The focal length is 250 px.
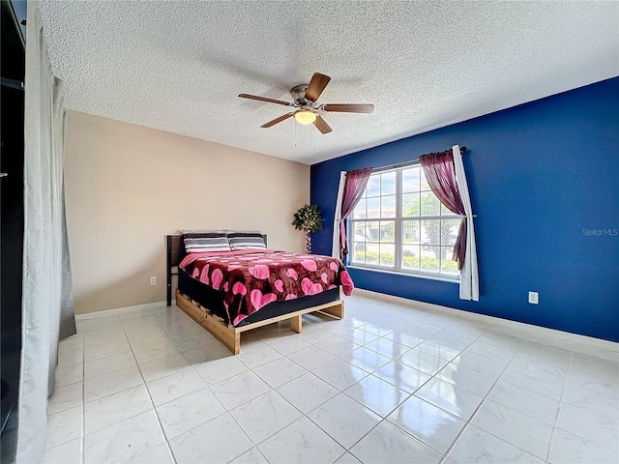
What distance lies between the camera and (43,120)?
131 cm

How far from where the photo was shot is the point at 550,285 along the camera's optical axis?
260 cm

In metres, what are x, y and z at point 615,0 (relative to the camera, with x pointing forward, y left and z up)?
(1.52, -1.85, 1.40)

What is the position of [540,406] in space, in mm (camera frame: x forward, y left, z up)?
(1564, -1432, -1084)

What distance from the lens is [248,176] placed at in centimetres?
443

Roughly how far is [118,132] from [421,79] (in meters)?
3.58

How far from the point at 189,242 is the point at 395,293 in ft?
10.3

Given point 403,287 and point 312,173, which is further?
point 312,173

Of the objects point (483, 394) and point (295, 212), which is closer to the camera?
point (483, 394)

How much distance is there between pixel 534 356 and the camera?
2.19 meters

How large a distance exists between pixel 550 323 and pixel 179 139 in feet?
16.6

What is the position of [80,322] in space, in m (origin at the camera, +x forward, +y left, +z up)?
(2.90, 2.64, -1.04)

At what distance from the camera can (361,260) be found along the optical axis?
4527 mm

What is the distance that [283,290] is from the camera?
2.48 m

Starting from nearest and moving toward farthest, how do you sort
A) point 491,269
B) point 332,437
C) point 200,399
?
point 332,437 < point 200,399 < point 491,269

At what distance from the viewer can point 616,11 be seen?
1586 mm

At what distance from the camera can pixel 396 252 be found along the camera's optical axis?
395cm

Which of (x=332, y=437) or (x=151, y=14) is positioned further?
(x=151, y=14)

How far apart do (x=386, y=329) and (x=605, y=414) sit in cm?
157

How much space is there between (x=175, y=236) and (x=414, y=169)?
3.65 meters

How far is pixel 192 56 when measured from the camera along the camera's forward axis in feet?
6.64

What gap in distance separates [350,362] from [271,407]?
0.77 metres

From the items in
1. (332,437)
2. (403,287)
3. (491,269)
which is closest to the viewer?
(332,437)
